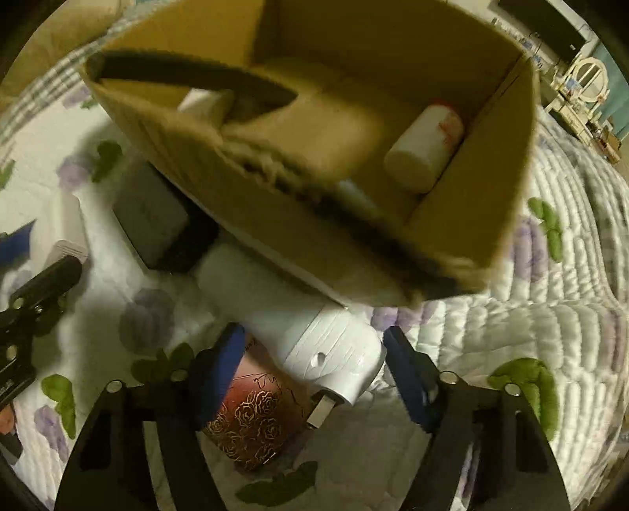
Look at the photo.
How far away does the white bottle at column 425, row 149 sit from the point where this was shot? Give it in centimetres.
12.3 cm
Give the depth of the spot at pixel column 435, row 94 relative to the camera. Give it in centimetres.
14.2 cm
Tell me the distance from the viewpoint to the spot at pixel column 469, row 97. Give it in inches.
4.8 in
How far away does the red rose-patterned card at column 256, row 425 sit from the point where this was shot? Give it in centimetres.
10.9 cm
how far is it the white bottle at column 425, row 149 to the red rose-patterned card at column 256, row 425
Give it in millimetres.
185 mm
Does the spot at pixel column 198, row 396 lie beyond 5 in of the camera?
No
